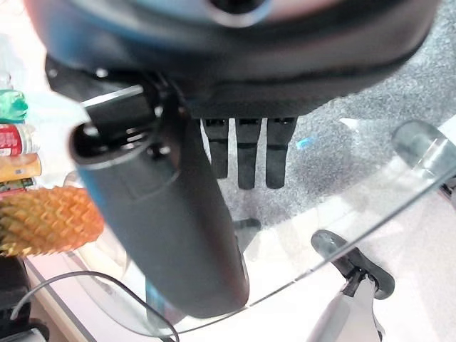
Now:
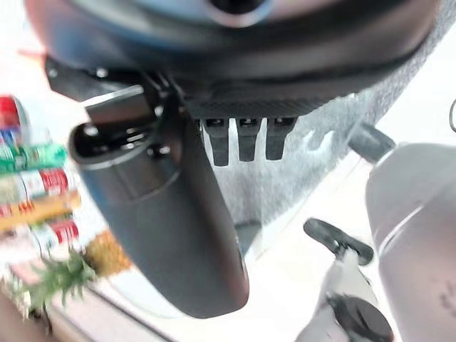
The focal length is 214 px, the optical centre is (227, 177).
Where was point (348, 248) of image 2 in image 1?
[366, 275]
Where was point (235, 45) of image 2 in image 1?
on the gripper
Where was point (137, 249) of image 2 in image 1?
on the gripper
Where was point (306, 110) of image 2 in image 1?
on the gripper
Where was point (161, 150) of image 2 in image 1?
on the gripper
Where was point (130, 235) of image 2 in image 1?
on the gripper
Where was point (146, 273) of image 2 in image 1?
on the gripper
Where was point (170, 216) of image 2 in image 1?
on the gripper
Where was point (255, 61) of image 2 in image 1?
on the gripper
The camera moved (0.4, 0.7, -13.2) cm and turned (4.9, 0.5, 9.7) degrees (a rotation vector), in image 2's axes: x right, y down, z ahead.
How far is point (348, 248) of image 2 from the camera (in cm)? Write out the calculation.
Same point in image 1: (366, 275)
Lens distortion: small
Corrected for the turn = (366, 275) rotated by (-4.9, -0.5, -9.7) degrees = (385, 271)
Disparity in x = 385 - 348 = 37 px
Pixels from centre = 385 - 227 = 158 px
Depth = (focal length * move right - pixels from centre * move ahead) / disparity = (214 * 0.4 - 158 * (-13.2)) / 37 = (85.6 - (-2085.6)) / 37 = 2171.2 / 37 = 58.7 cm
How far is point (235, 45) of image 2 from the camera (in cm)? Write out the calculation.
Same point in image 1: it moves with the camera, so can't triangulate
Estimated depth ~ 4.3 cm
